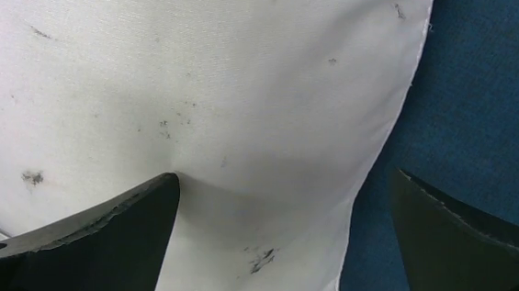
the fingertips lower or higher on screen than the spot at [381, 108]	lower
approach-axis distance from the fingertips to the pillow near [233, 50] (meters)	0.024
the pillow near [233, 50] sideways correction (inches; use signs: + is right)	-0.7
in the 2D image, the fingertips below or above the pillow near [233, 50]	below
